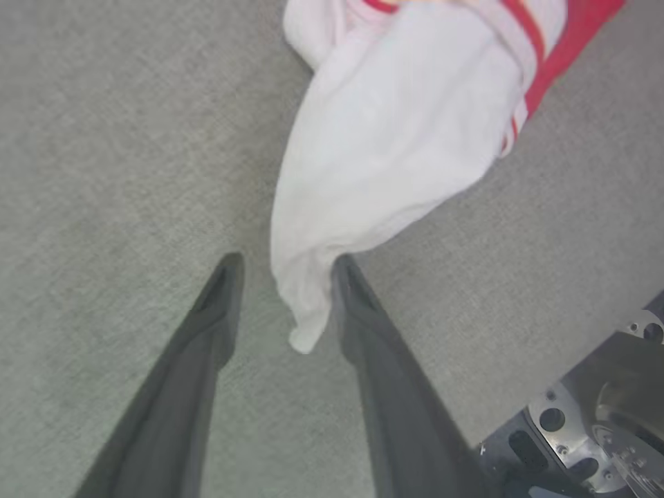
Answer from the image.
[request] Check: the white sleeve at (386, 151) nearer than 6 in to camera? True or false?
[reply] true
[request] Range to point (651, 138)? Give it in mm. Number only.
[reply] 149
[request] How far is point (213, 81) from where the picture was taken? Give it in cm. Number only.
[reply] 12.2
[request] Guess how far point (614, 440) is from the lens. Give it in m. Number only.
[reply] 0.352
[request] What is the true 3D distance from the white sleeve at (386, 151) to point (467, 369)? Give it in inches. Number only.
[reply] 4.0
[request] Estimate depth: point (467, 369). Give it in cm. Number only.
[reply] 15.3
